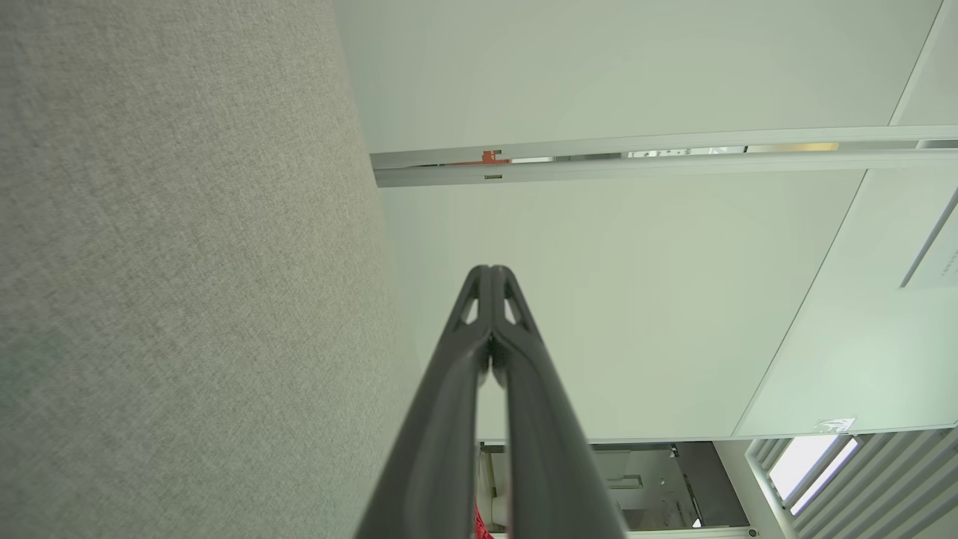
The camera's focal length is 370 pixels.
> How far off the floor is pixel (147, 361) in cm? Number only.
0.0
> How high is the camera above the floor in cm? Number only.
15.0
